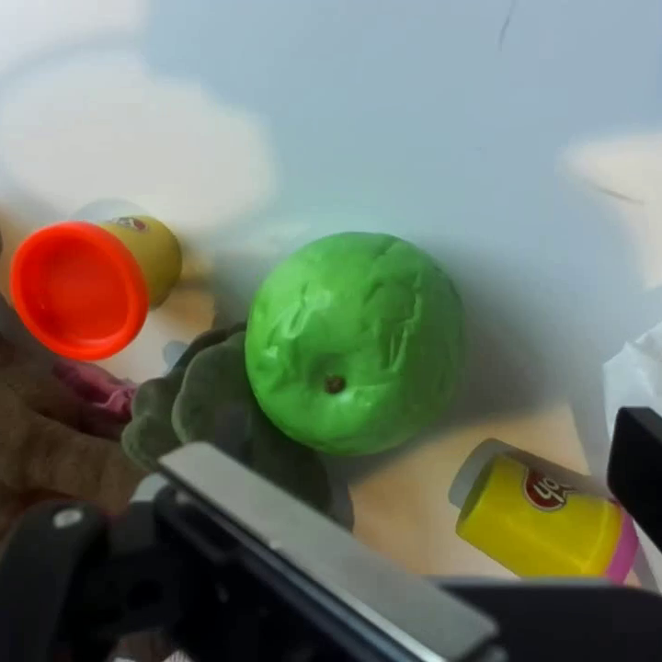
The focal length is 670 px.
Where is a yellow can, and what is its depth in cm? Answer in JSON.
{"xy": [533, 524], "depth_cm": 25.5}
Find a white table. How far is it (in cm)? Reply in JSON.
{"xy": [524, 64], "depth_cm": 23.4}
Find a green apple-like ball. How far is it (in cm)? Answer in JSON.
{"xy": [354, 341], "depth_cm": 21.1}
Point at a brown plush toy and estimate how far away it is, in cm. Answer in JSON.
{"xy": [18, 450], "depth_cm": 26.4}
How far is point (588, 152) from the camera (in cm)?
23.9
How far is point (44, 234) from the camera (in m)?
0.238
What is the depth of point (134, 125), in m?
0.274
